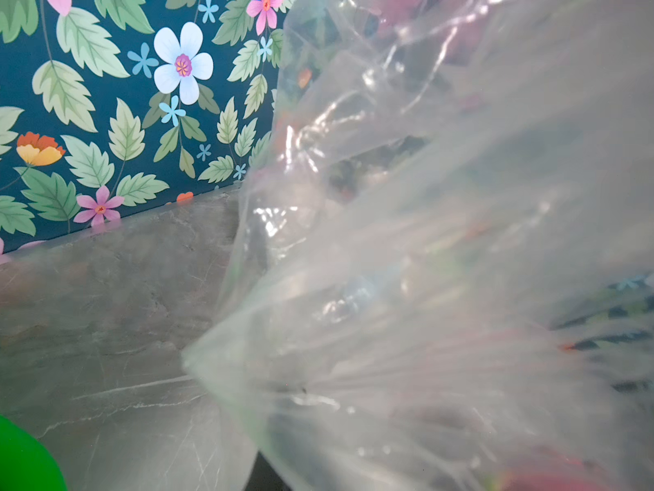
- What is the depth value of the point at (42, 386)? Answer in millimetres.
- 204 mm, roughly.
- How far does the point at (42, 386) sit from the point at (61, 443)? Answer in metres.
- Just about 0.051 m.
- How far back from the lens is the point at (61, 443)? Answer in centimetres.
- The point at (61, 443) sits about 18.6 cm away.
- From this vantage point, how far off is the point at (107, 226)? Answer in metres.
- It's roughly 0.339 m from the lens.
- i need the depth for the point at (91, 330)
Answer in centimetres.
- 24.6 cm from the camera.
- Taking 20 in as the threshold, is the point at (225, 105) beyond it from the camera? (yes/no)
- no
